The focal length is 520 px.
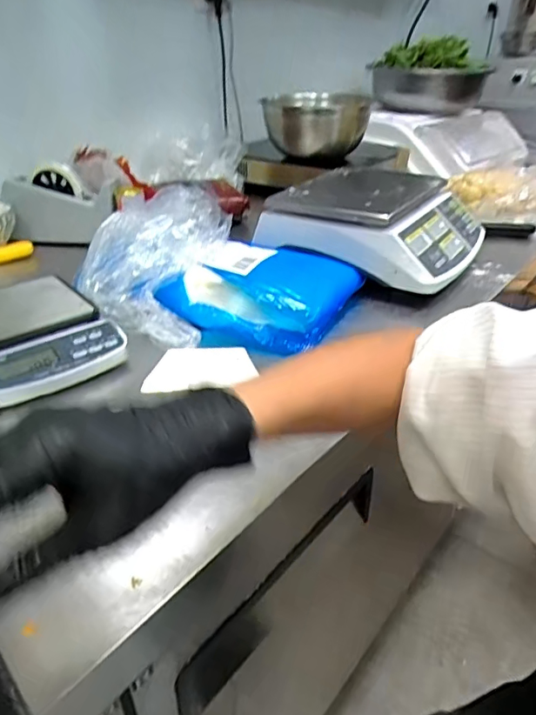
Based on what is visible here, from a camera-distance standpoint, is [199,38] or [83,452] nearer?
[83,452]

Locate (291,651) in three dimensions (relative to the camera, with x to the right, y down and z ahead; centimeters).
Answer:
(4.5, 56.8, 100.1)

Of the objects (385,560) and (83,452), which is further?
(385,560)

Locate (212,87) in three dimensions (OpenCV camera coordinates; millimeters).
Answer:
(-129, -633, 1214)

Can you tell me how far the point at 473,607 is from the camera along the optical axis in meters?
1.091

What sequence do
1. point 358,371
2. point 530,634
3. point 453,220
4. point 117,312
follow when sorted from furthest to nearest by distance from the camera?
point 530,634, point 453,220, point 117,312, point 358,371

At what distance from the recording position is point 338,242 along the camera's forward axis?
71.2 cm

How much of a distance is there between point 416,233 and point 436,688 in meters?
0.907

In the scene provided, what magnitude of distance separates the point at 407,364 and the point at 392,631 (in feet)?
2.980

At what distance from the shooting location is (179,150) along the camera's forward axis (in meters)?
1.055

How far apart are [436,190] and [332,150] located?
386 mm

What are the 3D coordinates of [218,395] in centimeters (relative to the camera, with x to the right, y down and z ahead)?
(-2.8, 2.1, 29.4)

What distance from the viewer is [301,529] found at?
106.7cm

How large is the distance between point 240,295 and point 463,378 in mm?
359

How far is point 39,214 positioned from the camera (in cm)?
89.6

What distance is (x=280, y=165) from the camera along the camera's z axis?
111.4 cm

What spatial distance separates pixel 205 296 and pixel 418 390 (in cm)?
37.5

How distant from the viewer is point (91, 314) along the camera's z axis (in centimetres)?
60.4

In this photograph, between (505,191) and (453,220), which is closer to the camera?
(453,220)

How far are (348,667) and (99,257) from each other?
2.949 ft

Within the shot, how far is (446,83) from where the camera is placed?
50.28 inches

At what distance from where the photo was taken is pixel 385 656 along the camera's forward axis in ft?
3.419

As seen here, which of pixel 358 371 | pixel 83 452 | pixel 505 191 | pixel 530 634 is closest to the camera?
pixel 83 452
